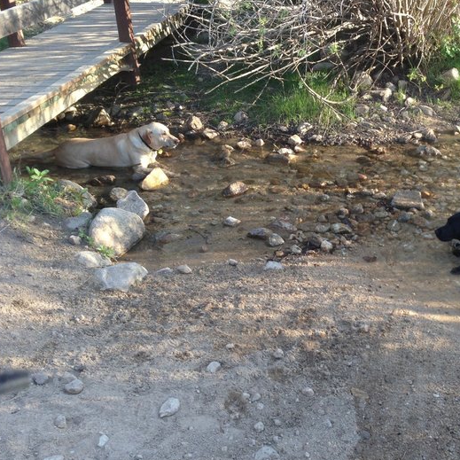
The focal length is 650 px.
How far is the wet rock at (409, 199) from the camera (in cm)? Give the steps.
Endpoints: (390, 202), (423, 203)
True span ≈ 34.9 cm
Span in pixels = √((423 - 390)² + (203 - 202)²) = 33 px
Depth = focal length · true span / span in pixels = 650 · 34.9 / 33 = 687.4 cm
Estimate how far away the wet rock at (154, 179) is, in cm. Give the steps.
Endpoints: (140, 186), (166, 173)
True span ≈ 33.1 cm
Span in pixels = √((166 - 140)² + (186 - 173)²) = 29 px
Depth = focal length · true span / span in pixels = 650 · 33.1 / 29 = 741.9 cm
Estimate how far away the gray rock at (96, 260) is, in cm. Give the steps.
Endpoints: (75, 259), (112, 262)
True span ≈ 30.6 cm
Span in pixels = √((112 - 75)² + (262 - 259)²) = 37 px
Depth = focal length · true span / span in pixels = 650 · 30.6 / 37 = 537.6 cm
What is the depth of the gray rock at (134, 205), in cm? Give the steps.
Endpoints: (117, 200), (148, 214)
True span ≈ 34.5 cm
Span in pixels = √((148 - 117)² + (214 - 200)²) = 34 px
Depth = focal length · true span / span in pixels = 650 · 34.5 / 34 = 659.6 cm
